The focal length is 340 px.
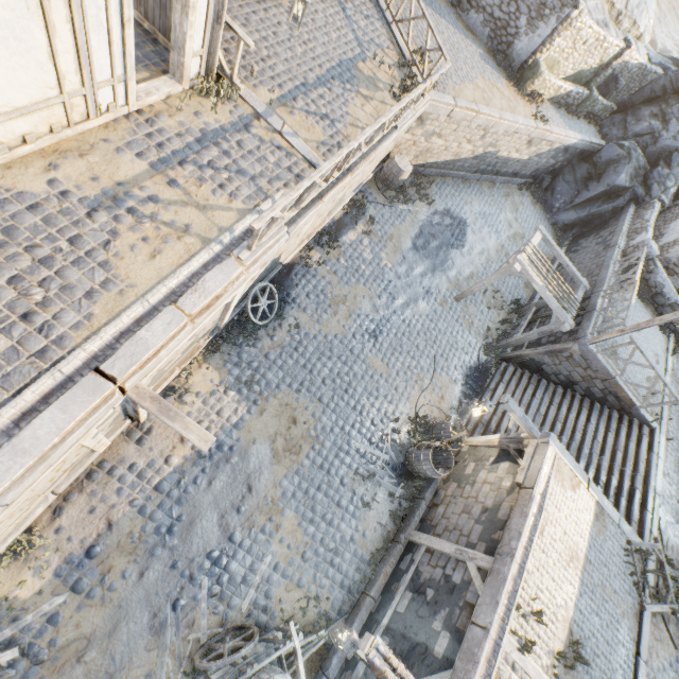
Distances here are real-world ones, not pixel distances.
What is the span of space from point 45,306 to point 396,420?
29.5 ft

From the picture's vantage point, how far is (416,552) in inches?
348

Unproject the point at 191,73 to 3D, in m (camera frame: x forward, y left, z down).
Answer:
(7.09, 3.09, -5.55)

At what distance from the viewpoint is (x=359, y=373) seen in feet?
35.5

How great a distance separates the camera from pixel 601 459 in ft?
36.5

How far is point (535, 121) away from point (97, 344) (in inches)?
782

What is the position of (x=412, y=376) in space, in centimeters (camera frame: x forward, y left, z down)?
(1182, -253, 127)

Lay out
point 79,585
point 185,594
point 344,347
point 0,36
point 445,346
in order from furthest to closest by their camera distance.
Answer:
1. point 445,346
2. point 344,347
3. point 185,594
4. point 79,585
5. point 0,36

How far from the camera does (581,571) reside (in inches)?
314

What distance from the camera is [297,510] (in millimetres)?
8586

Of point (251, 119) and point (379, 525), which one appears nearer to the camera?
point (251, 119)

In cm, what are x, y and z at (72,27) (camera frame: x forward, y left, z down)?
(465, 365, -428)

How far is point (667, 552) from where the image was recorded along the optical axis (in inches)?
383

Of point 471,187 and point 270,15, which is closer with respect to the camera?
point 270,15

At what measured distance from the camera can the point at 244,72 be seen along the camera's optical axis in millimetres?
8211

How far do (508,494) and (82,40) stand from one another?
12.1 m

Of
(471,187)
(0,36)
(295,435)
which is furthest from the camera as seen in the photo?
(471,187)

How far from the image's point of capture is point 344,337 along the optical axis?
36.1 ft

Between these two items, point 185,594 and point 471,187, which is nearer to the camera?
point 185,594

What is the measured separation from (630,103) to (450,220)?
53.4 feet

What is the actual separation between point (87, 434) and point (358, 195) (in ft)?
39.7

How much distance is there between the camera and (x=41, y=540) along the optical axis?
6258 mm

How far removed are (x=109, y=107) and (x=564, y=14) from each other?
1928 centimetres
